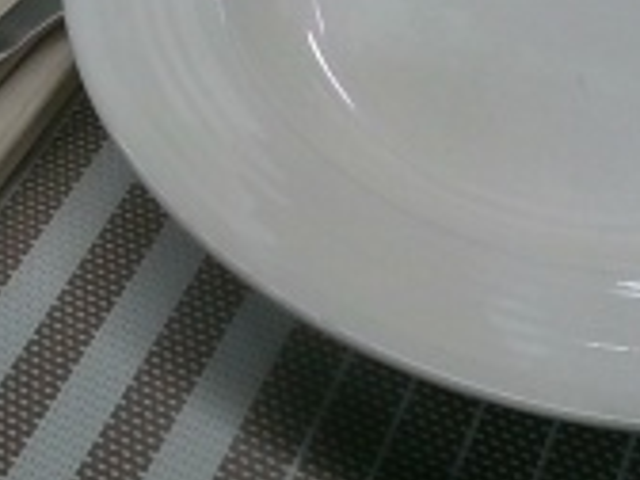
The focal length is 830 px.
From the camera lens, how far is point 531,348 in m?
0.120

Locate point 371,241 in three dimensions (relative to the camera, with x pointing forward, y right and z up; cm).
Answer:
(13.2, 0.8, 0.0)

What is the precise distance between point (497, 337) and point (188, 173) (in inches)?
2.16

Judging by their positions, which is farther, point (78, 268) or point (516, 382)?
point (78, 268)

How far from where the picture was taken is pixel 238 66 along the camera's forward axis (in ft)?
0.504

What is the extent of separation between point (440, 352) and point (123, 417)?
6.2 centimetres

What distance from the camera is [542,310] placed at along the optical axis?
12.6 cm

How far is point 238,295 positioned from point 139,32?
52mm

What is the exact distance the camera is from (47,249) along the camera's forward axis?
0.165 metres

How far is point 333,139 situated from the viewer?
0.543ft

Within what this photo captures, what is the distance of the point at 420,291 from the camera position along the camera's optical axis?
12.6 cm

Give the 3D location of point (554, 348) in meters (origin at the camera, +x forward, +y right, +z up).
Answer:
(0.120, 0.033, -0.016)

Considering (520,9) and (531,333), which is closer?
(531,333)

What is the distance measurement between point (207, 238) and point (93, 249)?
4.8 cm

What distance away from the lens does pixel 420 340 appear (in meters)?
0.119

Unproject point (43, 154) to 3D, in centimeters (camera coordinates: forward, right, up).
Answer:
(17.6, -5.9, 1.8)

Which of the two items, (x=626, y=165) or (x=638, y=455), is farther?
(x=626, y=165)

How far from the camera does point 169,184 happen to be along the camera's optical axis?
132mm

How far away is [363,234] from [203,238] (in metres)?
0.026

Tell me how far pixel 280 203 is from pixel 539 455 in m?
0.062

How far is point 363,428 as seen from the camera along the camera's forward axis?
0.146 metres

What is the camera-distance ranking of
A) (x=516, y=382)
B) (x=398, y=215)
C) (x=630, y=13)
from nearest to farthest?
(x=516, y=382)
(x=398, y=215)
(x=630, y=13)

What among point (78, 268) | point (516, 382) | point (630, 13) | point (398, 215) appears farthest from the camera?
point (630, 13)
